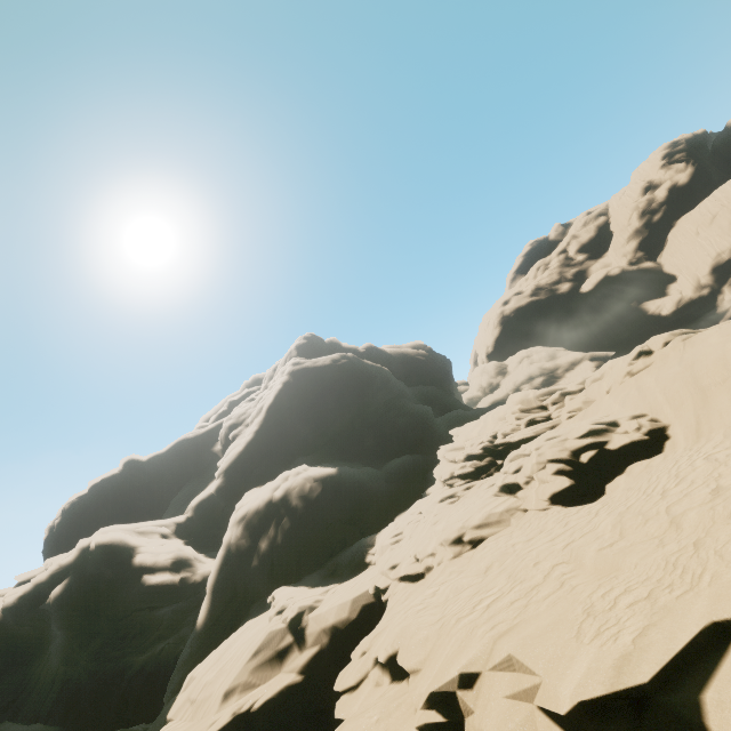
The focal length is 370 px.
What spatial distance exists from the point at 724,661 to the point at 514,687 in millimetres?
1940

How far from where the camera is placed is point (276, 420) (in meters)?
40.2

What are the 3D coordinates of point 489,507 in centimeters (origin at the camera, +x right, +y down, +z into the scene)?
(455, 522, 1343)

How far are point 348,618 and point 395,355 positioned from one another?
54983 mm

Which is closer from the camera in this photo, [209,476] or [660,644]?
[660,644]

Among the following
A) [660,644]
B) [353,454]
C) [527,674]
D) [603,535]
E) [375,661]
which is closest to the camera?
[660,644]

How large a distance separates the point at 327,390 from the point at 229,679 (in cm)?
2889

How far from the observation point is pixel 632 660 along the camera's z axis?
289 centimetres

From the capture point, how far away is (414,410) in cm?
4103

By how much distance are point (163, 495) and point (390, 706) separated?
50721 millimetres

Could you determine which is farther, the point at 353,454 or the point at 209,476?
the point at 209,476

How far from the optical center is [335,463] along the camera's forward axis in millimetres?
33344

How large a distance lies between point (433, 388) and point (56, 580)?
151 feet

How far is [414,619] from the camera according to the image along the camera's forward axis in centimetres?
778

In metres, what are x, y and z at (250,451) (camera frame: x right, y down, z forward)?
(-11.60, 8.71, 36.94)

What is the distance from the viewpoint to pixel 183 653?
20.7 meters

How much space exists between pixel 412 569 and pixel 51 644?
2663 centimetres

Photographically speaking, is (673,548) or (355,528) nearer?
(673,548)

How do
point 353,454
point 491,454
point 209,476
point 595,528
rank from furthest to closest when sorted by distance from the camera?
point 209,476 > point 353,454 > point 491,454 > point 595,528

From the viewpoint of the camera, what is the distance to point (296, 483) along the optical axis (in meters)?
26.0

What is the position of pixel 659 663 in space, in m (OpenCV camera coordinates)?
(2.23, 2.26, 2.78)

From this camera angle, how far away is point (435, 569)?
38.3ft

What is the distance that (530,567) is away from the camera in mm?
6996
